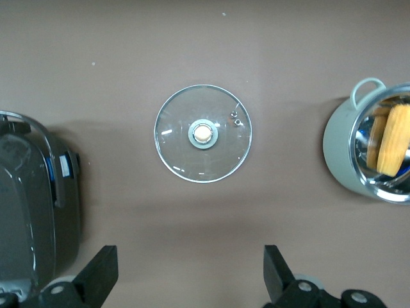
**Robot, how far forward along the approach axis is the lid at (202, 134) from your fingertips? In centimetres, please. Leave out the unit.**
41.2

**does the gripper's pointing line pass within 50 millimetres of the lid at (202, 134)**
no

